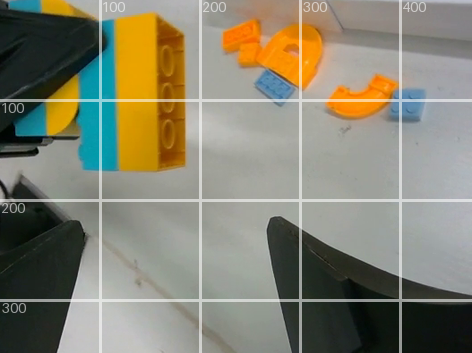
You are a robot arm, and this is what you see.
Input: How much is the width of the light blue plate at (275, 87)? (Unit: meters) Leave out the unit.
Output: 0.017
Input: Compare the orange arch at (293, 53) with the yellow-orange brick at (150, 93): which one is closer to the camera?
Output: yellow-orange brick
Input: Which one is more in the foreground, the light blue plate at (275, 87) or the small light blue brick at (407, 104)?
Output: small light blue brick
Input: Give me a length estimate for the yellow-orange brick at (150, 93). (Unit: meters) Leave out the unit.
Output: 0.063
